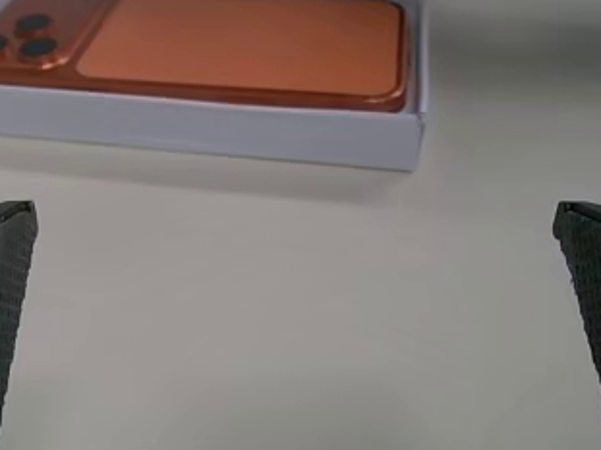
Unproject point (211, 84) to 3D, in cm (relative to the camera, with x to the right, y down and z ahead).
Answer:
(-2.9, -4.7, 24.9)

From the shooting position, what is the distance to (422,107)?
0.24 m

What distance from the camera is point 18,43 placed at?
0.870 feet

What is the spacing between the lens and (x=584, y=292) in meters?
0.10

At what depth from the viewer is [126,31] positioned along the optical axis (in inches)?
10.82

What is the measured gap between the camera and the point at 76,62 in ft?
0.84

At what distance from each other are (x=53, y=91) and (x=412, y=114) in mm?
118

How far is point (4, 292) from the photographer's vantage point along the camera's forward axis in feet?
0.29

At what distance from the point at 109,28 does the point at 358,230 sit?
127mm

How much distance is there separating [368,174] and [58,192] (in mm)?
98

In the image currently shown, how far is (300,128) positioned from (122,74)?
64 mm

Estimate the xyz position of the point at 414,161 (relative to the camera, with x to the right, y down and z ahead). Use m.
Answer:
(0.035, -0.020, 0.243)

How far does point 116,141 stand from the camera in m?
0.26

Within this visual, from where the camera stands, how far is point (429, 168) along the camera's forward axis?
24.8 cm
